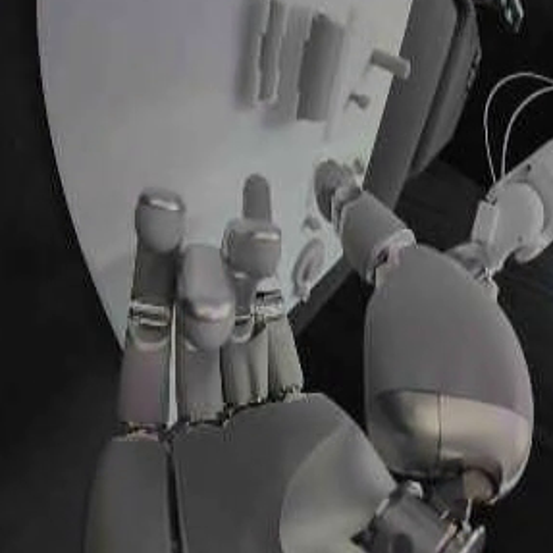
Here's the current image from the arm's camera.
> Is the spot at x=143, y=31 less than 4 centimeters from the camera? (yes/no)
No.
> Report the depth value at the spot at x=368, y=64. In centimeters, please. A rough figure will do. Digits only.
23
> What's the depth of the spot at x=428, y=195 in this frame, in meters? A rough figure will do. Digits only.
2.02
